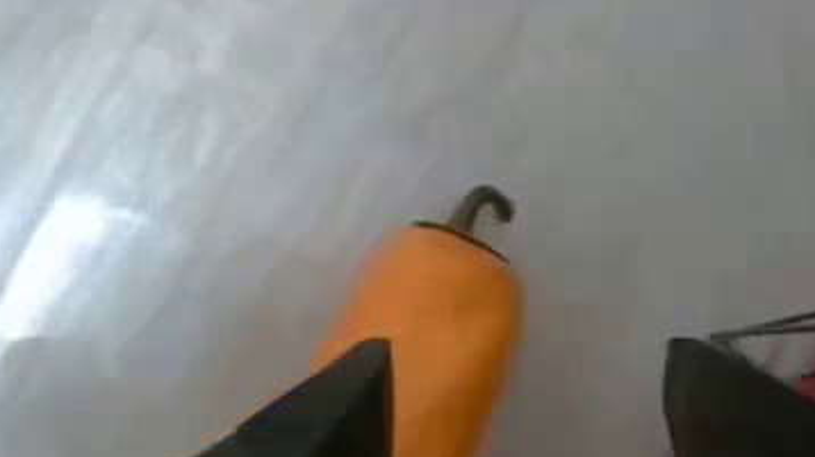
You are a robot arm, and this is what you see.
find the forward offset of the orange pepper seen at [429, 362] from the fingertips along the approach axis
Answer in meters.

0.043 metres

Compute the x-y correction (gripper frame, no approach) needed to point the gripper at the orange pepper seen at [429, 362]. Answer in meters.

0.017 metres to the left / 0.021 metres down

